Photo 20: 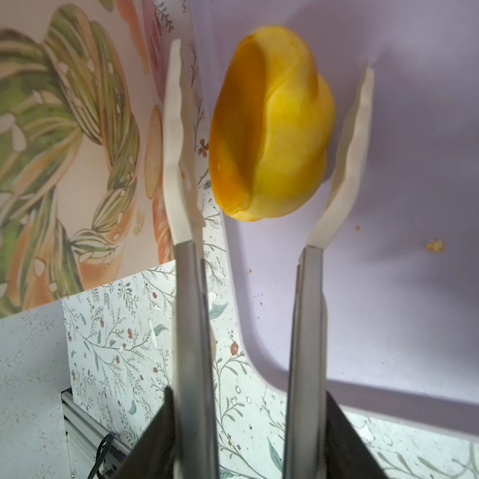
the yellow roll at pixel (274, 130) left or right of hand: Right.
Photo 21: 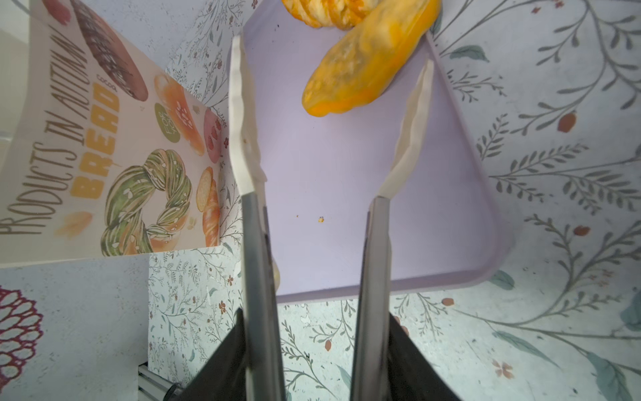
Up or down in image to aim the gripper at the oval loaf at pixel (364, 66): Up.
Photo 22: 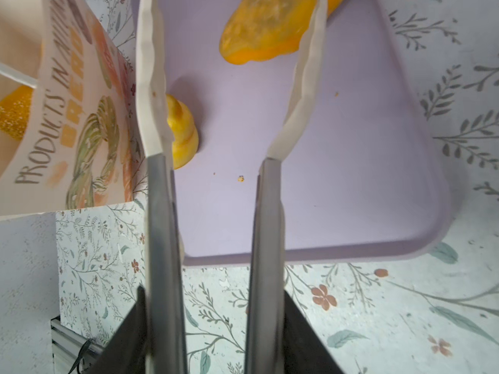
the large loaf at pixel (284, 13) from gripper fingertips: 0.18 meters.
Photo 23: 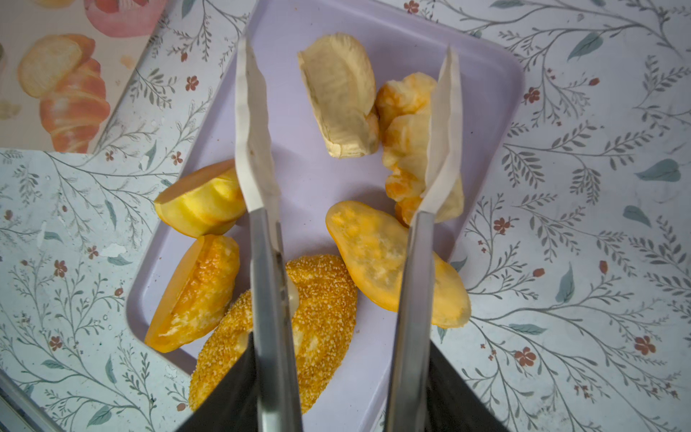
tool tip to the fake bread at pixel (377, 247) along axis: 0.10 meters.
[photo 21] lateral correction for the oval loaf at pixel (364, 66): Right.
